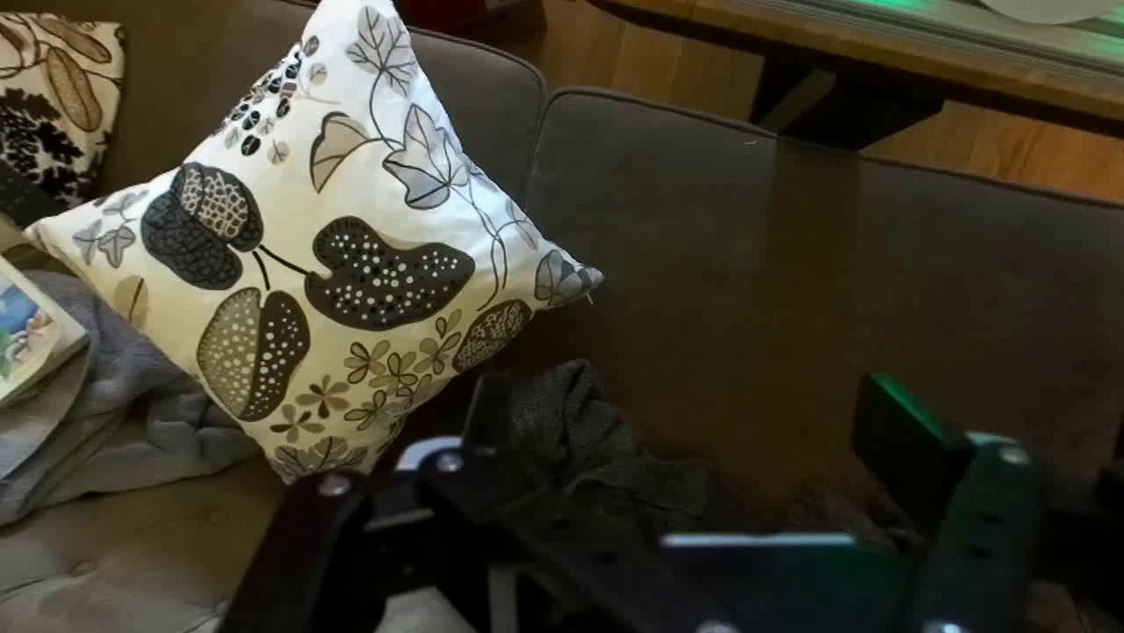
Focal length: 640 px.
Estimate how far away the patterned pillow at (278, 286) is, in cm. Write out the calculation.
True span ≈ 36.6 cm
Opposite edges: (179, 364), (460, 146)
Apparent span = √((460 - 179)² + (364 - 146)²) = 356 px
Distance = focal length · true span / apparent span = 640 · 36.6 / 356 = 65.8 cm
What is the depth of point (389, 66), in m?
0.642
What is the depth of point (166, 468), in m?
0.791
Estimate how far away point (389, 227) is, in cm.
63.7
